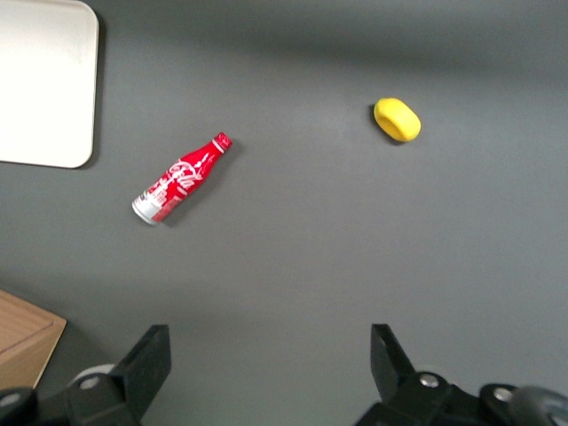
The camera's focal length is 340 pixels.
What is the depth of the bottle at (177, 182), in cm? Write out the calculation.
Actual span: about 19.0 cm
Opposite edges: (140, 217), (227, 137)
Apparent span = sqrt((227 - 140)^2 + (217 - 137)^2) = 118 px
Distance from the camera = focal length * actual span / apparent span = 340 * 19.0 / 118 = 54.7 cm
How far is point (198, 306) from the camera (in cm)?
60.6
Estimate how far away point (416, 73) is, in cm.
59.2
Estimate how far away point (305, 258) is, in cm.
60.8
